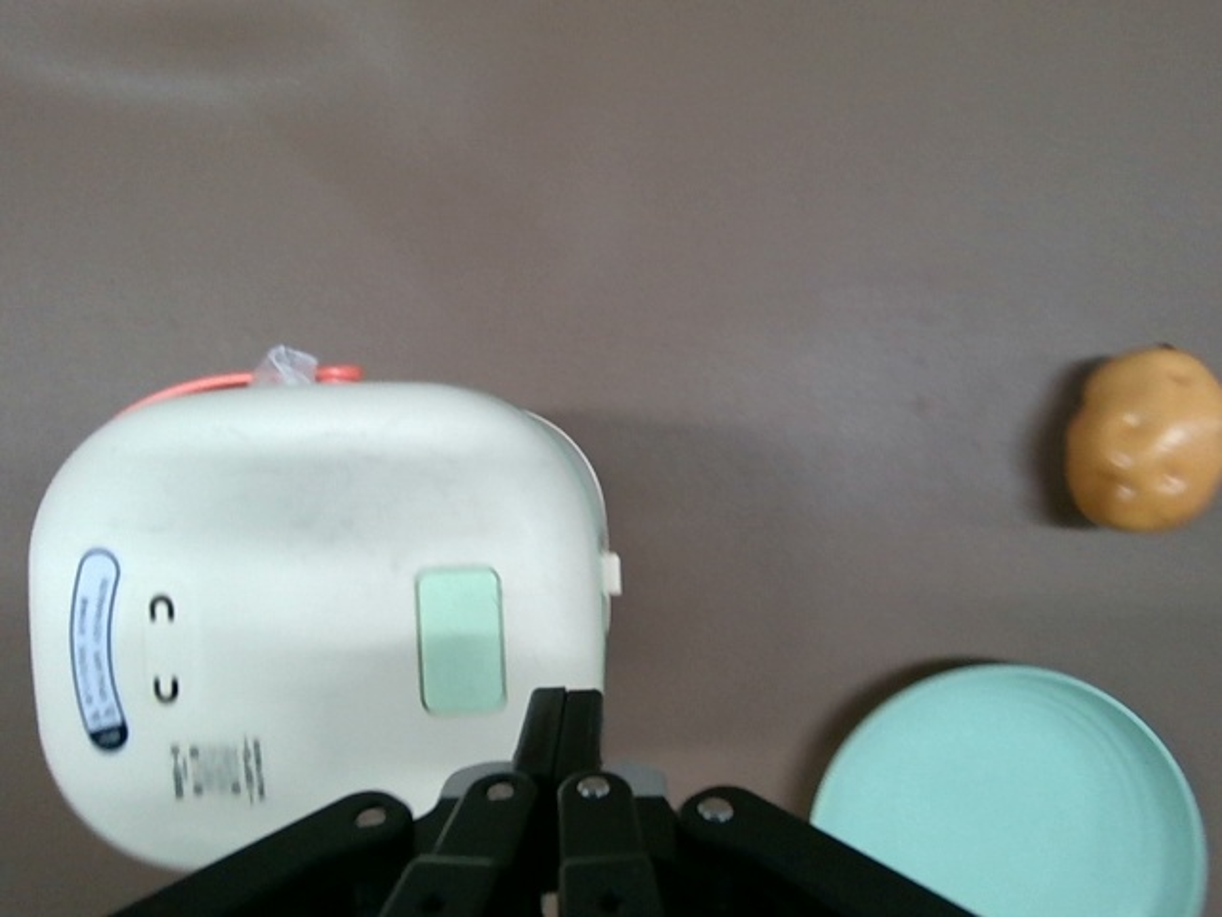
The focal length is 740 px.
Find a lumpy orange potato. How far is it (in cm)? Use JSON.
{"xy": [1144, 438], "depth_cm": 33.9}
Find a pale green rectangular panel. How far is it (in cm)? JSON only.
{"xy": [463, 640], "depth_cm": 22.2}
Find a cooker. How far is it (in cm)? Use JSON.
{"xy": [316, 614], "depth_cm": 22.1}
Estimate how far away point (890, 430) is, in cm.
39.4
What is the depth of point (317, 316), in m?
0.406
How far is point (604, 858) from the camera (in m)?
0.086
